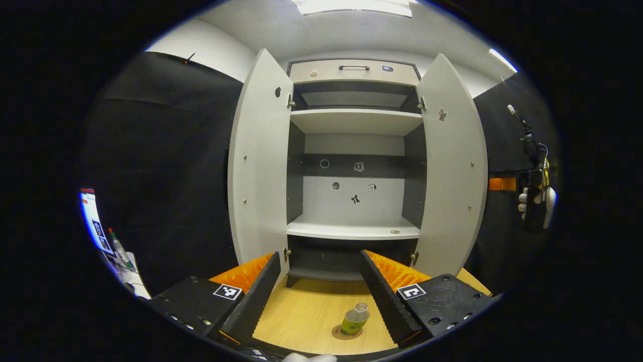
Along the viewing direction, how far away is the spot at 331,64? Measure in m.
approx. 0.453m

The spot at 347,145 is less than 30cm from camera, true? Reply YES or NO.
NO

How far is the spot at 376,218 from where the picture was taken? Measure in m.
approx. 0.734m

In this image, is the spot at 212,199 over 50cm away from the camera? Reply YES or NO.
YES

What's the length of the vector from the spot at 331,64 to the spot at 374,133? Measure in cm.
approx. 40.9cm

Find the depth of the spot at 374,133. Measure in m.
approx. 0.697m

